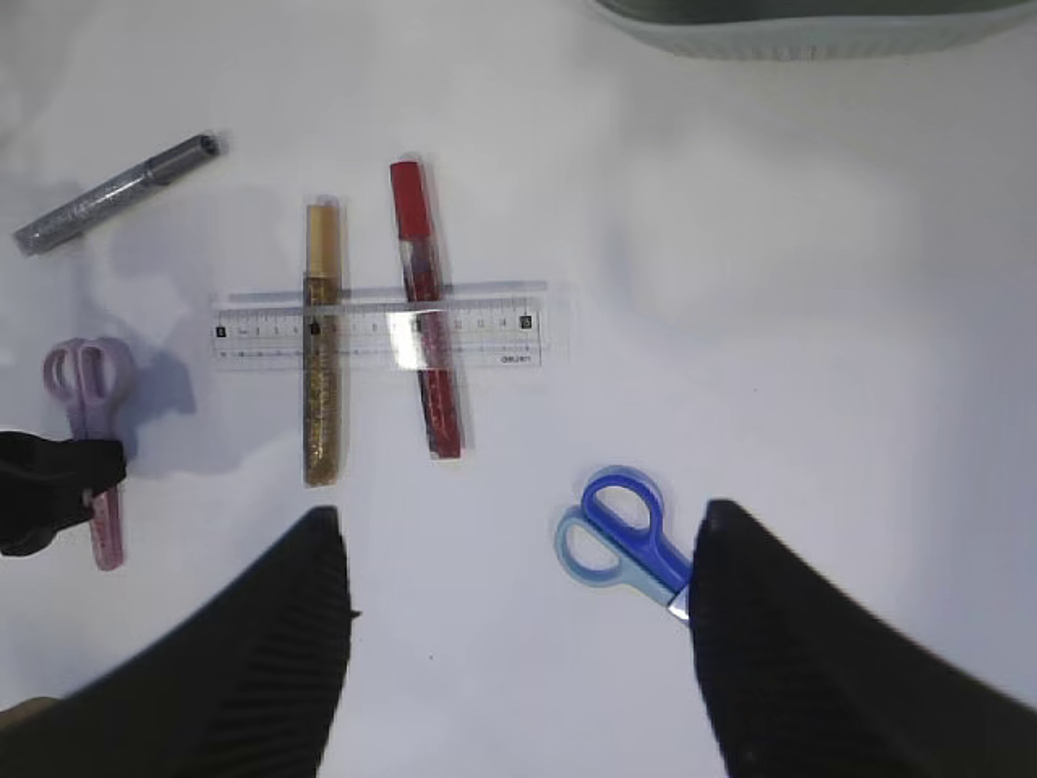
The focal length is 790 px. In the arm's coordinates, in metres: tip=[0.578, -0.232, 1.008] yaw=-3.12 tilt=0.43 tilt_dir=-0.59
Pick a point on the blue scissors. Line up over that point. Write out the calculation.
Blue scissors: pixel (650, 566)
Going straight down, the gripper lands at: (688, 330)
Error right in the picture ≈ -0.010 m
Error up in the picture ≈ -0.098 m
Picture right, in the arm's axes = (cos(yaw), sin(yaw)) = (cos(-3.12), sin(-3.12)) = (-1.000, -0.022)
Picture up, in the arm's axes = (-sin(yaw), cos(yaw)) = (0.022, -1.000)
Move = error right * picture right + error up * picture up = -0.010 * (-1.000, -0.022) + (-0.098) * (0.022, -1.000) = (0.008, 0.098) m
New position = tip + move = (0.578, -0.232) + (0.008, 0.098) = (0.586, -0.134) m
Length of the move = sqrt(0.008^2 + 0.098^2) = 0.098 m
Lined up already (within 0.02 m)? 0.098 >= 0.02, so no
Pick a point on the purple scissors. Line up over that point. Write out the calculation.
Purple scissors: pixel (88, 373)
Going straight down, the gripper lands at: (688, 330)
Error right in the picture ≈ -0.311 m
Error up in the picture ≈ -0.038 m
Picture right, in the arm's axes = (cos(yaw), sin(yaw)) = (cos(-3.12), sin(-3.12)) = (-1.000, -0.022)
Picture up, in the arm's axes = (-sin(yaw), cos(yaw)) = (0.022, -1.000)
Move = error right * picture right + error up * picture up = -0.311 * (-1.000, -0.022) + (-0.038) * (0.022, -1.000) = (0.310, 0.045) m
New position = tip + move = (0.578, -0.232) + (0.310, 0.045) = (0.888, -0.187) m
Length of the move = sqrt(0.310^2 + 0.045^2) = 0.313 m
Lined up already (within 0.02 m)? 0.313 >= 0.02, so no
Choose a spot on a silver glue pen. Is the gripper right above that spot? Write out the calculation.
Silver glue pen: pixel (149, 177)
Going straight down, the gripper lands at: (688, 330)
Error right in the picture ≈ -0.256 m
Error up in the picture ≈ 0.062 m
Picture right, in the arm's axes = (cos(yaw), sin(yaw)) = (cos(-3.12), sin(-3.12)) = (-1.000, -0.022)
Picture up, in the arm's axes = (-sin(yaw), cos(yaw)) = (0.022, -1.000)
Move = error right * picture right + error up * picture up = -0.256 * (-1.000, -0.022) + 0.062 * (0.022, -1.000) = (0.257, -0.056) m
New position = tip + move = (0.578, -0.232) + (0.257, -0.056) = (0.835, -0.288) m
Length of the move = sqrt(0.257^2 + (-0.056)^2) = 0.263 m
Lined up (within 0.02 m)? 0.263 >= 0.02, so no
